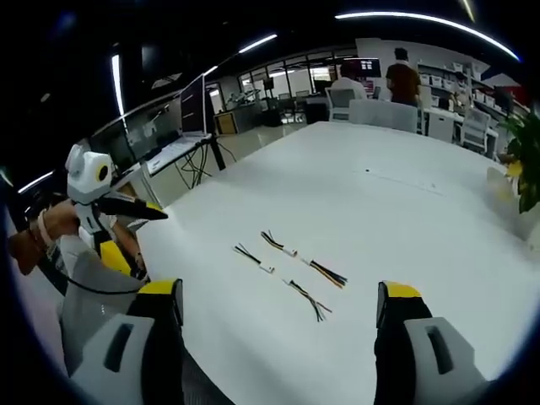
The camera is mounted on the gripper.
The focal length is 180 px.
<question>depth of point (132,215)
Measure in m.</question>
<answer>0.234 m</answer>
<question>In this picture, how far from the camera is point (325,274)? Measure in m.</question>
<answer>0.253 m</answer>
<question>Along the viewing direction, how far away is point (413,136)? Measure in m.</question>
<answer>0.671 m</answer>
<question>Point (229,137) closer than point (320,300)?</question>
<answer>no</answer>
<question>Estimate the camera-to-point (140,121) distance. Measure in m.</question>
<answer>3.789 m</answer>
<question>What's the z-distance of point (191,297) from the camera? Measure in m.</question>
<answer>0.256 m</answer>
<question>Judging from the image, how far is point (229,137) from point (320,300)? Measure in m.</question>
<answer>4.696 m</answer>
